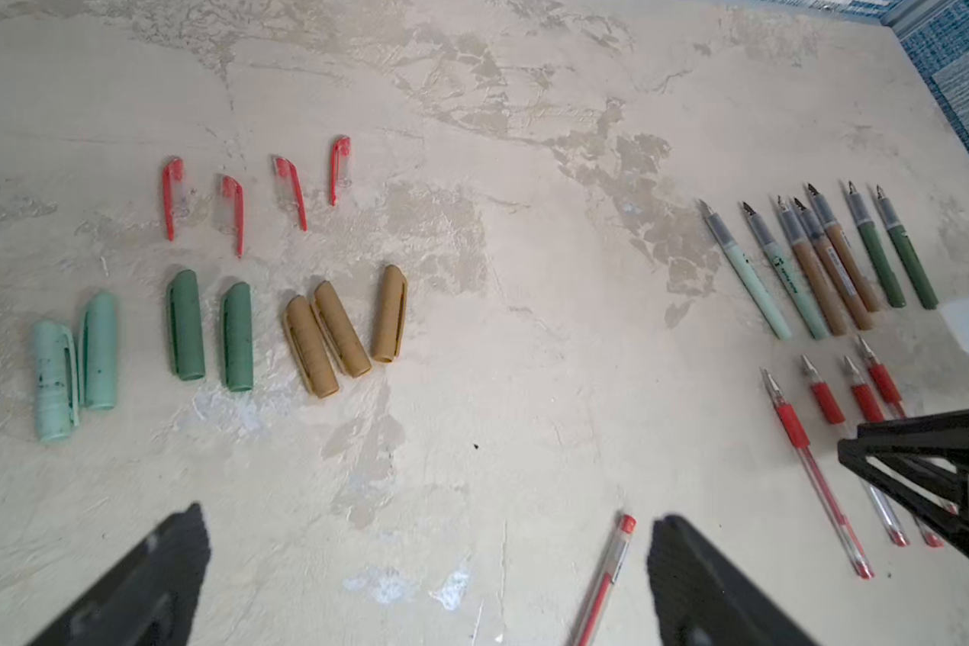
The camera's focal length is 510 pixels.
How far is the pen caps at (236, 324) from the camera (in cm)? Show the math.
Physical span ≈ 5.8 cm
Edge pixels: (235, 283), (238, 392)
Span in pixels = √((238 − 235)² + (392 − 283)²) = 109 px
Depth = focal length × physical span / span in pixels = 510 × 5.8 / 109 = 27.1 cm
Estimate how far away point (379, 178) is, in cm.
36.9
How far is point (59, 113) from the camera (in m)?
0.321
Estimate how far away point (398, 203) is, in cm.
36.6
